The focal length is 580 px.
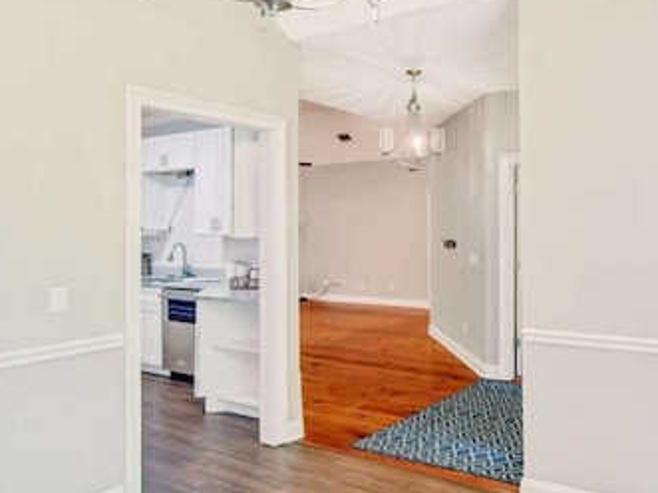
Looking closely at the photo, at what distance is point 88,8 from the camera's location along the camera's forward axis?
3001 mm

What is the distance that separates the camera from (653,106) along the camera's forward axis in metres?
2.53

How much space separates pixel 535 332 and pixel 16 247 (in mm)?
2523

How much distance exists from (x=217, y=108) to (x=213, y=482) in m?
2.17

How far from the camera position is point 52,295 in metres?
2.96

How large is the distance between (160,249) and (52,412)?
3796 mm

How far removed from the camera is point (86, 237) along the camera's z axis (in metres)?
3.06

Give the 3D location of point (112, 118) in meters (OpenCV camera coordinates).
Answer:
(-1.09, -0.67, 3.11)

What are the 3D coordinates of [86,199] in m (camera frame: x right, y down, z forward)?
(-1.18, -0.24, 3.05)

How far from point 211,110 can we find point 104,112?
621 mm

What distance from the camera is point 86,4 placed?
2.99 meters

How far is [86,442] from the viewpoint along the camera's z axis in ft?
10.3

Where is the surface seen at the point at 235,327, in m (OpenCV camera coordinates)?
(-0.72, 0.63, 4.87)

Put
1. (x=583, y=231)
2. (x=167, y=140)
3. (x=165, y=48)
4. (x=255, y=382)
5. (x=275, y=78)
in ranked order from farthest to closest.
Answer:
(x=167, y=140) → (x=255, y=382) → (x=275, y=78) → (x=165, y=48) → (x=583, y=231)

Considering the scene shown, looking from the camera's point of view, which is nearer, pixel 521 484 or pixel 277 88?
pixel 521 484

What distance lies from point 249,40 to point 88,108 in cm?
114

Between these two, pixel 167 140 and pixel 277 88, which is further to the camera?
pixel 167 140

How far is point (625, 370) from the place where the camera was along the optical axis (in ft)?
8.82

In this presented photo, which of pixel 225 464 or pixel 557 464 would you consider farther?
pixel 225 464

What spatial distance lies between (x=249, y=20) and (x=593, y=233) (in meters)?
2.47

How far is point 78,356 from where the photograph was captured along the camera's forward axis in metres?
3.08

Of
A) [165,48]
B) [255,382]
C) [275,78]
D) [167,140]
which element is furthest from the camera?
[167,140]

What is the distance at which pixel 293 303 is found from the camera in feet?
13.6
